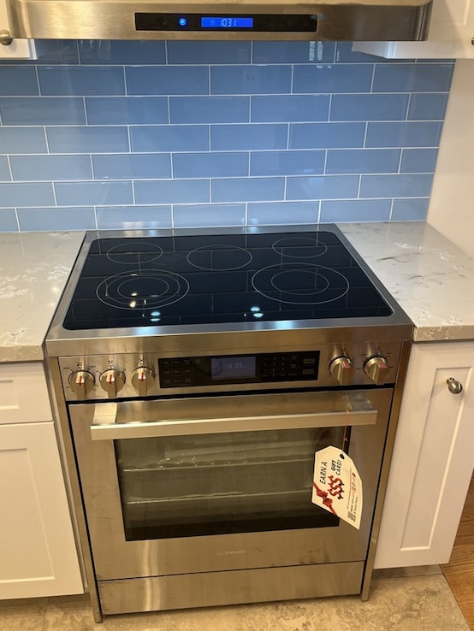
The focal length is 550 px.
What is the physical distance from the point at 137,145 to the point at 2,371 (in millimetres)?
807

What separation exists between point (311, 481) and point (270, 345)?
464 millimetres

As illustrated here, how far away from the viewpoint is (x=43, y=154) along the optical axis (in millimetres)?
1656

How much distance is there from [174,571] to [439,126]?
1.57m

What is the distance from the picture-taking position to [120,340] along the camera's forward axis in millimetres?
1206

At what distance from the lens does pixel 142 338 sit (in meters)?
1.21

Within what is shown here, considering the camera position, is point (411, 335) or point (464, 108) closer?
point (411, 335)

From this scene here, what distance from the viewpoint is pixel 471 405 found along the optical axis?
1446mm

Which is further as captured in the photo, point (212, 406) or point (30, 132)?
point (30, 132)

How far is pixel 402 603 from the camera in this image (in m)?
1.74

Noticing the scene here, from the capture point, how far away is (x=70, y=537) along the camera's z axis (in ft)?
4.93

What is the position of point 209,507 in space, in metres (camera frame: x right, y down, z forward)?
(-0.08, 0.52, 1.51)

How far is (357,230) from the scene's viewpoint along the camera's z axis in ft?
5.94

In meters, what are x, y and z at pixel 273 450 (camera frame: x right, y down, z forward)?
(0.09, 0.35, 1.45)

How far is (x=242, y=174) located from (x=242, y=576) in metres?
1.21

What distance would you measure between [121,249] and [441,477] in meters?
1.13

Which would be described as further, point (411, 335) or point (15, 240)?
point (15, 240)

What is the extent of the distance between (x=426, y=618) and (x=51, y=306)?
144 centimetres

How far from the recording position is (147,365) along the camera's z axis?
124cm

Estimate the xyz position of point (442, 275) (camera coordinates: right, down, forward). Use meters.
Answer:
(0.56, -0.11, 1.50)

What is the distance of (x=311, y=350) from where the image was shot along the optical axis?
4.18 ft
